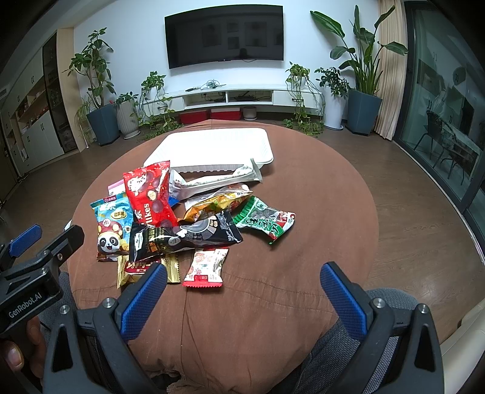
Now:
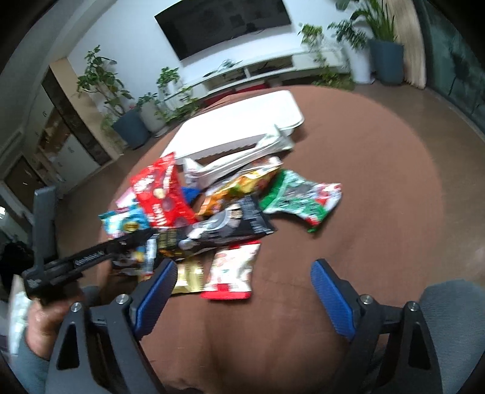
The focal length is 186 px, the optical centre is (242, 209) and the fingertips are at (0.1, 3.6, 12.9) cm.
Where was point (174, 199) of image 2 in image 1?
[163, 203]
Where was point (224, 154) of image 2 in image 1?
[204, 174]
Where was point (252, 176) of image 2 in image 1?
[229, 197]
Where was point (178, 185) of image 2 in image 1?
[167, 191]
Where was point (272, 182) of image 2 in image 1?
[243, 205]
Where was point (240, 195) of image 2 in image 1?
[218, 210]
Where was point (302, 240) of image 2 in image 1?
[263, 250]
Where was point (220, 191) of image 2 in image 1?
[202, 204]
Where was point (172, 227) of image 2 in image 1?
[158, 226]
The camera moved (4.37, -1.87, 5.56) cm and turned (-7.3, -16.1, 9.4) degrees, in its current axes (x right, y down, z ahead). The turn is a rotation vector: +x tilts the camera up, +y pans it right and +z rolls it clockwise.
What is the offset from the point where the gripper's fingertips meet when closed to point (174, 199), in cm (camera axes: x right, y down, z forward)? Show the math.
Match in image 1: (163, 203)
Lens distortion: small
With the camera's turn undone = (163, 203) rotated by (7.3, 16.1, -9.4) degrees = (217, 188)
Disparity in x = 217 - 174 = 43 px
Pixels from centre = 217 - 242 = -25 px
Depth = (focal length * move right - pixels from centre * move ahead) / disparity = (186 * 4.37 - (-25) * 5.56) / 43 = (812.82 - (-139)) / 43 = 951.82 / 43 = 22.1 cm
Right of the camera ~ -8.4 cm
Down from the camera ~ -1.2 cm
Offset = (right, down, depth) - fingertips = (-8.4, -1.2, 22.1) - (0.1, 3.6, 12.9) = (-8.5, -4.8, 9.2) cm
Between the fingers? no
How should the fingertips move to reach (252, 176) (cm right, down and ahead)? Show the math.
Match in image 1: (229, 197)
Lens distortion: small
With the camera's turn undone = (229, 197) rotated by (7.3, 16.1, -9.4) degrees = (278, 170)
Disparity in x = 278 - 252 = 26 px
Pixels from centre = 278 - 242 = 36 px
Depth = (focal length * move right - pixels from centre * move ahead) / disparity = (186 * 4.37 - 36 * 5.56) / 26 = (812.82 - 200.16) / 26 = 612.66 / 26 = 23.6 cm
Right of the camera = (x - centre x) * depth / focal length = (252 - 242) * 23.6 / 186 = 1.3 cm
Down from the camera = (y - centre y) * depth / focal length = (176 - 209) * 23.6 / 186 = -4.2 cm
Offset = (right, down, depth) - fingertips = (1.3, -4.2, 23.6) - (0.1, 3.6, 12.9) = (1.2, -7.8, 10.7) cm
Between the fingers? no
